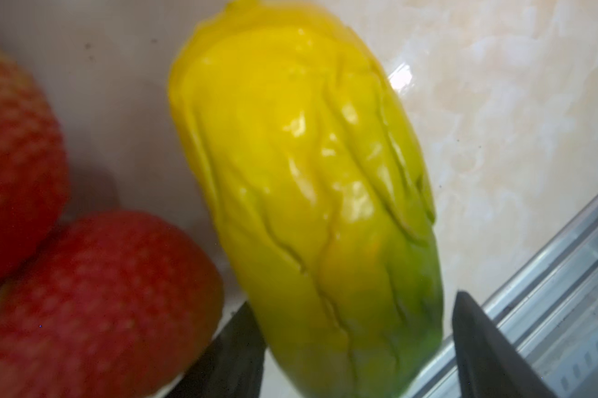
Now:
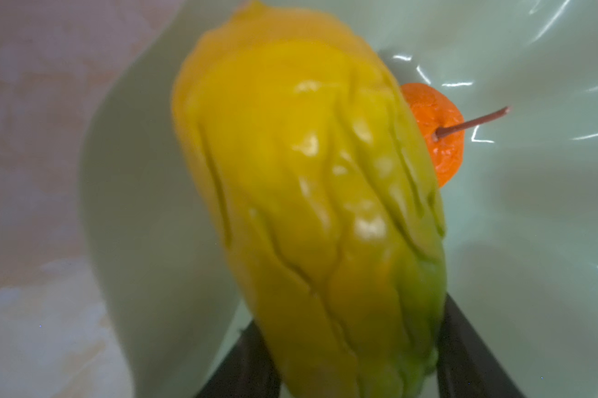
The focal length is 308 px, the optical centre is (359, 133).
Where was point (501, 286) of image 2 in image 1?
out of view
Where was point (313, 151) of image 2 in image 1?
moved
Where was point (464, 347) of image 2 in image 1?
on the gripper
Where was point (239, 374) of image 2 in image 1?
on the gripper
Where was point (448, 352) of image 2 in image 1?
on the gripper
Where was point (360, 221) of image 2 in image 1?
moved
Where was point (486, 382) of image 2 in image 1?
on the gripper
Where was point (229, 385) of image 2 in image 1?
on the gripper
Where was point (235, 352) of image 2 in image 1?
on the gripper
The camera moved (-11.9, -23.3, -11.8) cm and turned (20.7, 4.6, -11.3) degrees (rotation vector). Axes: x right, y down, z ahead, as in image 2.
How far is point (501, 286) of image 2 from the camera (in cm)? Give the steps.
Same point in image 1: out of view, so can't triangulate
Depth by eye ≈ 17.1 cm
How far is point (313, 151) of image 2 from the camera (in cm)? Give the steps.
Same point in image 1: it moved, so can't triangulate
Depth by eye ≈ 6.0 cm
